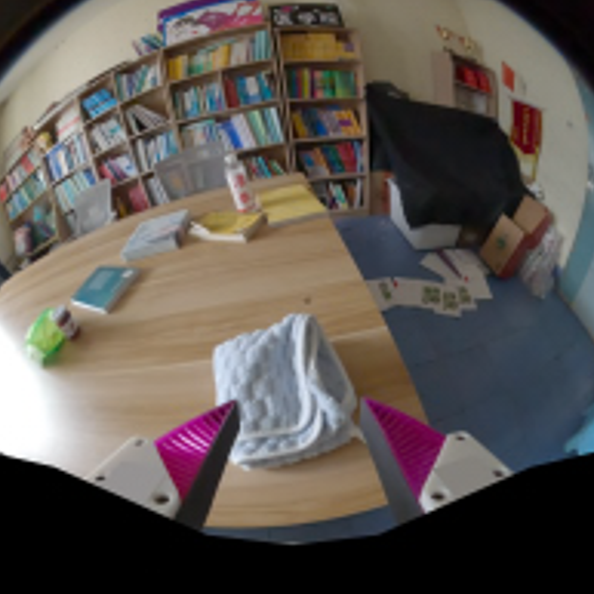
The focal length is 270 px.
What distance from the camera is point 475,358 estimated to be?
1.135 m

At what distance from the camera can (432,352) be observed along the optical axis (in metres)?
1.210

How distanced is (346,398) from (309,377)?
0.055 m

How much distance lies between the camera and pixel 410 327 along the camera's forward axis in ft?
4.407

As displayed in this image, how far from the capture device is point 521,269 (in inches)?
56.84

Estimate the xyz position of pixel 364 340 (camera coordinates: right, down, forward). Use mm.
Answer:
(118, 74, 455)

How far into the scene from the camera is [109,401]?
39.9 centimetres

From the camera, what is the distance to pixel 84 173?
1.581 metres

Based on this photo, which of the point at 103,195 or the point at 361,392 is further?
the point at 103,195

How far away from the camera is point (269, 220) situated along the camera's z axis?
0.792 m

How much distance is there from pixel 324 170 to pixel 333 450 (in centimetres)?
210.2

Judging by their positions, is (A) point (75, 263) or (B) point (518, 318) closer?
(A) point (75, 263)

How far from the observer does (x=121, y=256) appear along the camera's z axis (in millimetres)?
808

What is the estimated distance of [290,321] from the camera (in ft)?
1.263

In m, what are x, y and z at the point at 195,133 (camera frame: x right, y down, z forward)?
(-0.769, -1.251, 1.672)

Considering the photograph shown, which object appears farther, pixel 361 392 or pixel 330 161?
pixel 330 161

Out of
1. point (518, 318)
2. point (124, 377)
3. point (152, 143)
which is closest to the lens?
point (124, 377)

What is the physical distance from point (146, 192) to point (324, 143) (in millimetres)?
1530

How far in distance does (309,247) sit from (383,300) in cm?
95.6

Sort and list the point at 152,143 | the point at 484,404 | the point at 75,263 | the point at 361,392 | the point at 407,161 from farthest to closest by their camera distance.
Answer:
the point at 152,143 > the point at 407,161 > the point at 484,404 > the point at 75,263 > the point at 361,392

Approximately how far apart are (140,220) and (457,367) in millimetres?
1655

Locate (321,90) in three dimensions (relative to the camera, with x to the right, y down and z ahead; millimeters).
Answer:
(190, -1544, 1563)

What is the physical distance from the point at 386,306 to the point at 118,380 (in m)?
1.355
